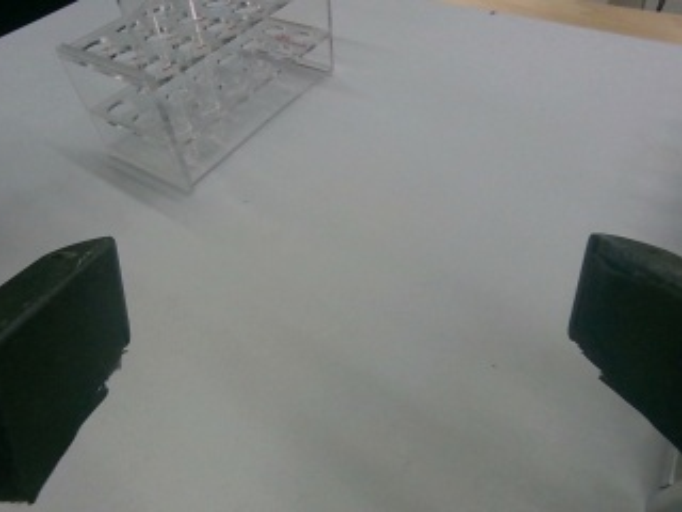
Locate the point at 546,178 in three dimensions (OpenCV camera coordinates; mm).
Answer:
(114, -43, 263)

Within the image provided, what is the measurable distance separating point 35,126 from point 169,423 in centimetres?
26.8

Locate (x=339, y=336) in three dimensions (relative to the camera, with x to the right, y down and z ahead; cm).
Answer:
(-0.1, 3.5, 20.6)

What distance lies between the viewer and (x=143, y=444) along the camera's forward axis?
178mm

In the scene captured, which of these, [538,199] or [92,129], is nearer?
[538,199]

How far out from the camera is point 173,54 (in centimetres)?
24.0

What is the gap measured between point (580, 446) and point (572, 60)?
279mm

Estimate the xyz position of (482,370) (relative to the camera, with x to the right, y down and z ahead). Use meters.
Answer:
(0.058, 0.047, 0.193)

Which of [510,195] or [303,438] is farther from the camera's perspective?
[510,195]

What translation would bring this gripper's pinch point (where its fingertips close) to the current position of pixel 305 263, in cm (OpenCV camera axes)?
(-2.0, -0.3, 12.1)

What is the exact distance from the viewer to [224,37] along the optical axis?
0.253 metres

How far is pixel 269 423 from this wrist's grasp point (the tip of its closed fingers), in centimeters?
9.6

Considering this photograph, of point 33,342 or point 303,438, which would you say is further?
point 303,438

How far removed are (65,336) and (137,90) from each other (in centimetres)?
20.1

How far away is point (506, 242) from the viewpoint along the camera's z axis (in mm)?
236

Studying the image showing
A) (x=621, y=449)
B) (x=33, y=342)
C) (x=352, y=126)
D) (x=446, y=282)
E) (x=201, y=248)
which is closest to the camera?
(x=33, y=342)

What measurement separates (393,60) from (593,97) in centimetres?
14.1

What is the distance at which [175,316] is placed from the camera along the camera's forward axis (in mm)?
216

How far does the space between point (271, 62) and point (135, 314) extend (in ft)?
0.624

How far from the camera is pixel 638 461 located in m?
0.168

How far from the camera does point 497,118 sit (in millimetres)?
301

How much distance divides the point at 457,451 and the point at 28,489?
147 mm

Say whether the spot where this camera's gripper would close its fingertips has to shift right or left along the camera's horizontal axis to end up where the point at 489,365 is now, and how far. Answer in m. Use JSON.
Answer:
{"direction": "right", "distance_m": 0.058}

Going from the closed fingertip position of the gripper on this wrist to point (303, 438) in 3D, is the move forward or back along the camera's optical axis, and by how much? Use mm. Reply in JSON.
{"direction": "forward", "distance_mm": 65}

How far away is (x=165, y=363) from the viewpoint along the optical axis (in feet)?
0.658

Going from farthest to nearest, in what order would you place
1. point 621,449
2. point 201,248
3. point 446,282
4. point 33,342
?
1. point 201,248
2. point 446,282
3. point 621,449
4. point 33,342

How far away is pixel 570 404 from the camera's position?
18.2cm
